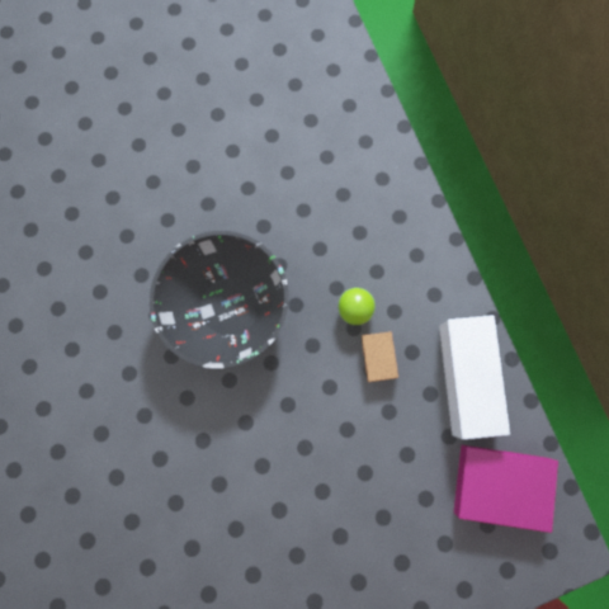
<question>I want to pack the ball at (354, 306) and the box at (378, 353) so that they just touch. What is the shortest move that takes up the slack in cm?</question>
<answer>1.3</answer>
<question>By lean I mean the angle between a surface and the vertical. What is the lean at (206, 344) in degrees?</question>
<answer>38</answer>
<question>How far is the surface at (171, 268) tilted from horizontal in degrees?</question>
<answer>71</answer>
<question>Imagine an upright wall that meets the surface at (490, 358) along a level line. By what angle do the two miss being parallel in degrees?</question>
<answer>90</answer>
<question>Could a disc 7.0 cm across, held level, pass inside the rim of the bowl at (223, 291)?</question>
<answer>Yes.</answer>
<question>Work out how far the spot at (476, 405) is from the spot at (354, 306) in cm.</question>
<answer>17.0</answer>
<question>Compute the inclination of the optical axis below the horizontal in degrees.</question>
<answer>81</answer>
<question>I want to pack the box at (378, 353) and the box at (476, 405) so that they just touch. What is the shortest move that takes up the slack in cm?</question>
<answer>5.7</answer>
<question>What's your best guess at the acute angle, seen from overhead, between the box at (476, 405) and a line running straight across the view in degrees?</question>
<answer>85</answer>
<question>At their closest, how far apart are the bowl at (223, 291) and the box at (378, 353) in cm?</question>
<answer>9.3</answer>
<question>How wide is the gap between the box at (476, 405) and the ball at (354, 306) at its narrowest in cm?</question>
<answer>8.0</answer>
